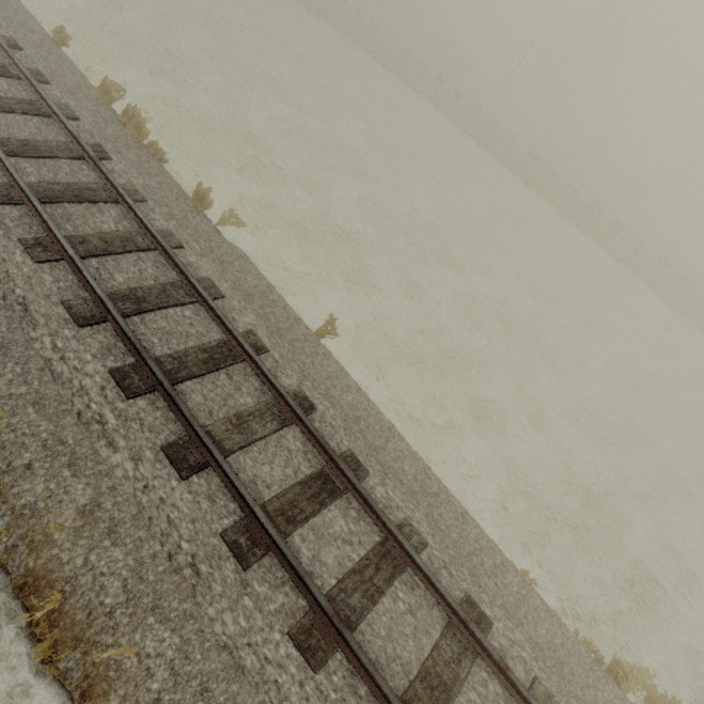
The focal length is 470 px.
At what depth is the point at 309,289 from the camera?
12.6 meters

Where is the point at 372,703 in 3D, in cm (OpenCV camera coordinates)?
(26, 409, 556)

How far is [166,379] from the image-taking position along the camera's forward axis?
696 centimetres

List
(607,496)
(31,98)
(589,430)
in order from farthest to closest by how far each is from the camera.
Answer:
1. (589,430)
2. (607,496)
3. (31,98)

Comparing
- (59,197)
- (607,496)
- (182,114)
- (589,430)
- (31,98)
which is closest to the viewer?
(59,197)

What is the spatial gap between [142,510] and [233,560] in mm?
1280

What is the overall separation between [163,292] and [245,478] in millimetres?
3660

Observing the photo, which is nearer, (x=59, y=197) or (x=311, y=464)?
(x=311, y=464)

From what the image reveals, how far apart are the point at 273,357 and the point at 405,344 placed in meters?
5.29

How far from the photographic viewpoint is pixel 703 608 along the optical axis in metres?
10.7

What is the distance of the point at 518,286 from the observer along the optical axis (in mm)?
19157

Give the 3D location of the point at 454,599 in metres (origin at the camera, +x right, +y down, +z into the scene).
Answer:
(1.47, 3.50, 6.61)

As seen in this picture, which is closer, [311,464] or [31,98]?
[311,464]

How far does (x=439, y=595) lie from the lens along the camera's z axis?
6.71 metres

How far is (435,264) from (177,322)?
11.2 m

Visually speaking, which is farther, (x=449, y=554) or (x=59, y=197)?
(x=59, y=197)

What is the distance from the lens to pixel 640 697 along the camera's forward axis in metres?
8.05

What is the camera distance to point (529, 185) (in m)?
30.8

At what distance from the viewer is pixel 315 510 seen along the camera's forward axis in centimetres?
681

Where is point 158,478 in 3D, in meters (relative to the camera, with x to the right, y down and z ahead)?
(-2.45, 1.61, 6.25)

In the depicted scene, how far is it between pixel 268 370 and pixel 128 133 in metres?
7.85

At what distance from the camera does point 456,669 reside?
6.16 metres
